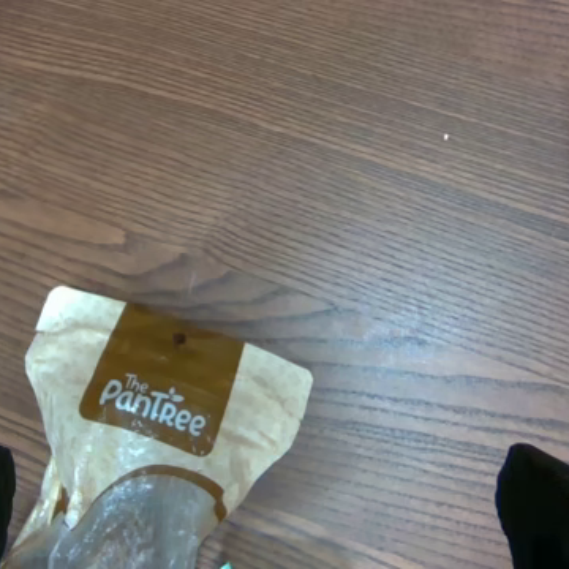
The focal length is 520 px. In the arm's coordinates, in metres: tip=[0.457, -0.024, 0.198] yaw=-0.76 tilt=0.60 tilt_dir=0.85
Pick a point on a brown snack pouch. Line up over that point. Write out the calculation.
Brown snack pouch: pixel (173, 403)
Going straight down, the gripper lands at: (256, 399)
Error right in the image ≈ -0.040 m
Error up in the image ≈ -0.001 m
Image right, in the arm's axes = (cos(yaw), sin(yaw)) = (cos(-0.76), sin(-0.76)) = (0.725, -0.689)
Image up, in the arm's axes = (-sin(yaw), cos(yaw)) = (0.689, 0.725)
Move = error right * image right + error up * image up = -0.040 * (0.725, -0.689) + (-0.001) * (0.689, 0.725) = (-0.030, 0.027) m
New position = tip + move = (0.457, -0.024) + (-0.030, 0.027) = (0.427, 0.003) m
Distance to move = sqrt((-0.030)^2 + 0.027^2) = 0.040 m
Lined up before moving (within 0.02 m)? 0.040 >= 0.02, so no
